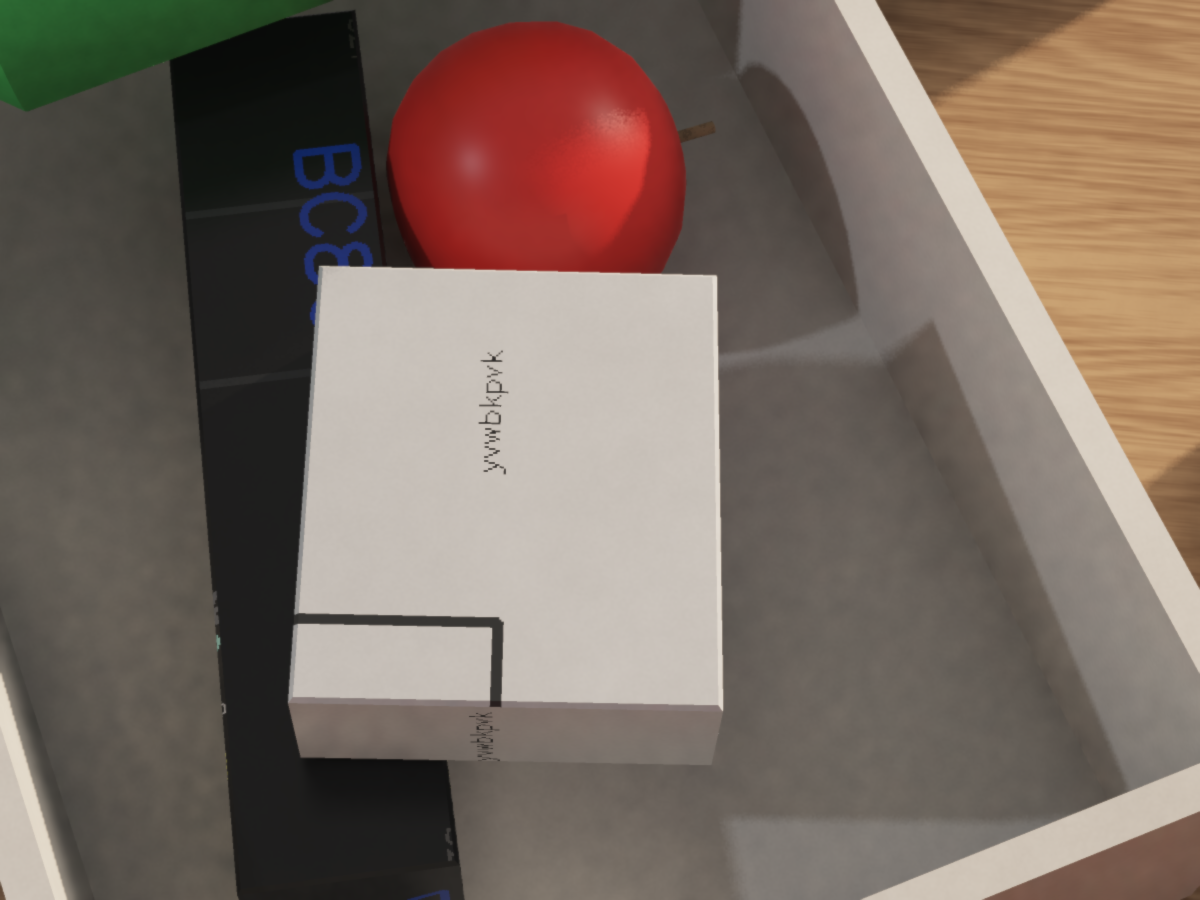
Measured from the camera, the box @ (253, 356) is 457 mm away.
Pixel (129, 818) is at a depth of 462 mm.
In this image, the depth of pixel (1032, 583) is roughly 465 mm.
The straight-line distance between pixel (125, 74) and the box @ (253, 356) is 62 mm.
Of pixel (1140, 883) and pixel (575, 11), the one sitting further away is pixel (575, 11).
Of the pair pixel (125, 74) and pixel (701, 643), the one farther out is pixel (125, 74).
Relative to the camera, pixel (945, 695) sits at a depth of 475 mm.
